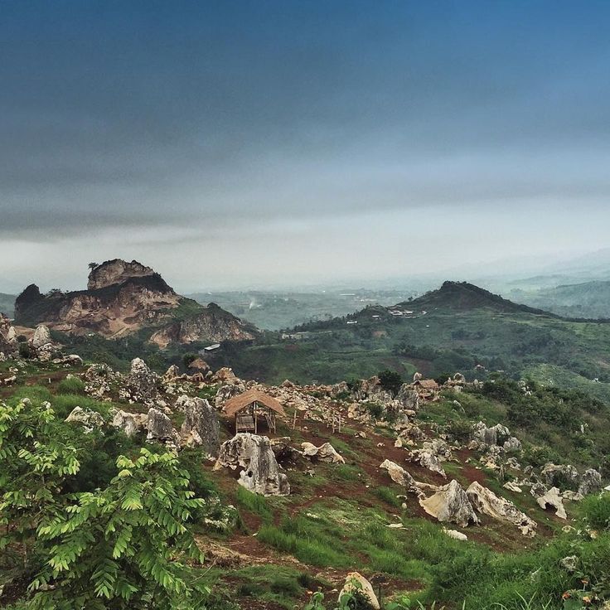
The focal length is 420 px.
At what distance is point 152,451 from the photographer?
44.8 ft

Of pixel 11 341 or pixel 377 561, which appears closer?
pixel 377 561

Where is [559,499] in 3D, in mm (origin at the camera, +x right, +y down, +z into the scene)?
(20043, 15285, 33156)

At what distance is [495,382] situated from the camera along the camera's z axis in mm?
78188

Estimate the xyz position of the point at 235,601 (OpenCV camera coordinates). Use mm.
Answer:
(-1457, 6237, 8875)

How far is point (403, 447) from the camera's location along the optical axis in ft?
125

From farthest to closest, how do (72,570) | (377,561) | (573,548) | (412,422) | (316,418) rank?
1. (412,422)
2. (316,418)
3. (377,561)
4. (573,548)
5. (72,570)

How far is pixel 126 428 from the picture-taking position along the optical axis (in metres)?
21.5

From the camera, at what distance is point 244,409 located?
33.0 meters

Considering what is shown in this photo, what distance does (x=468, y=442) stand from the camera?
49.7m

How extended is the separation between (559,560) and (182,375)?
151 ft

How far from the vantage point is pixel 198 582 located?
17.8 feet

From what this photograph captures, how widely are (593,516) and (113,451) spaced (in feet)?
40.6

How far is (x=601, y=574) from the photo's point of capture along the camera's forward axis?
20.9ft

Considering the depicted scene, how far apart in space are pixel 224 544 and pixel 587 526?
33.7 ft

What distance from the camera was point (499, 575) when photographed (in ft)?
28.2

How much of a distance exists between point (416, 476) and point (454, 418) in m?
33.5

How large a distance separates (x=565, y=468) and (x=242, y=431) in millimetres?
34719

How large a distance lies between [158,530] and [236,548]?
10400 mm

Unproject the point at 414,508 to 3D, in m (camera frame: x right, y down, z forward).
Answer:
(6.26, 11.61, 24.05)

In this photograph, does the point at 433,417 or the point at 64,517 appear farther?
the point at 433,417

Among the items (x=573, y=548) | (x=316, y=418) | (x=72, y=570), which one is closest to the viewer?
(x=72, y=570)

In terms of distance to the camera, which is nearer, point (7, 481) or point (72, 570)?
point (72, 570)
